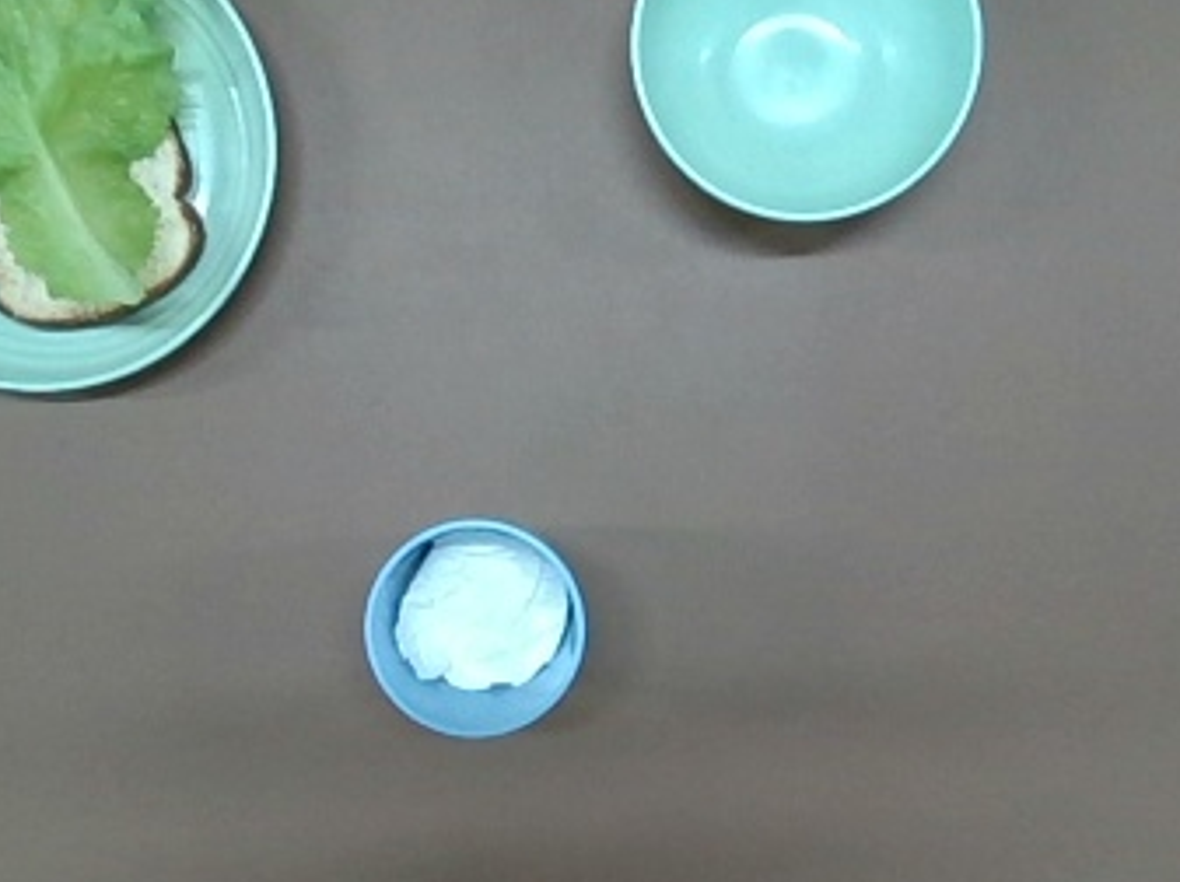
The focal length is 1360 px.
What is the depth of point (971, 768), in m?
0.593
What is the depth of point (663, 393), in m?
0.579
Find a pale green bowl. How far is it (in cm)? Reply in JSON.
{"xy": [810, 33], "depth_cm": 55.4}
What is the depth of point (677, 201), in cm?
57.1
